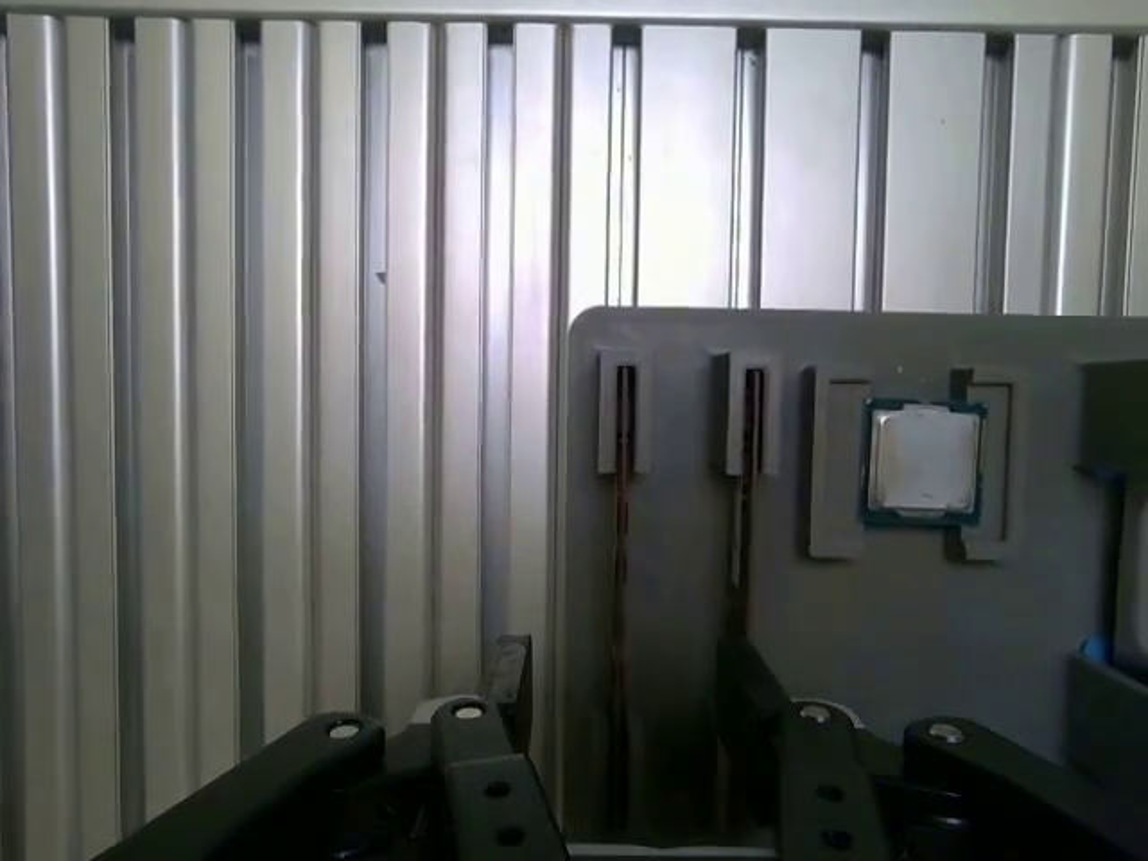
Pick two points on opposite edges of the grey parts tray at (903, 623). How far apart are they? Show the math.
True span ≈ 17.1 cm
Opposite edges: (564, 573), (1107, 585)
Apparent span = √((1107 - 564)² + (585 - 573)²) = 543 px
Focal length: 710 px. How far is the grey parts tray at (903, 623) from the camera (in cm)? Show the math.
Depth = focal length · true span / apparent span = 710 · 17.1 / 543 = 22.4 cm
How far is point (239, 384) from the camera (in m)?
0.226
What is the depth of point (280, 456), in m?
0.227
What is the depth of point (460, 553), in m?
0.228
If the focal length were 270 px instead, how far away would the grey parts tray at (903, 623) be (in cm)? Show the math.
Depth = focal length · true span / apparent span = 270 · 17.1 / 543 = 8.5 cm
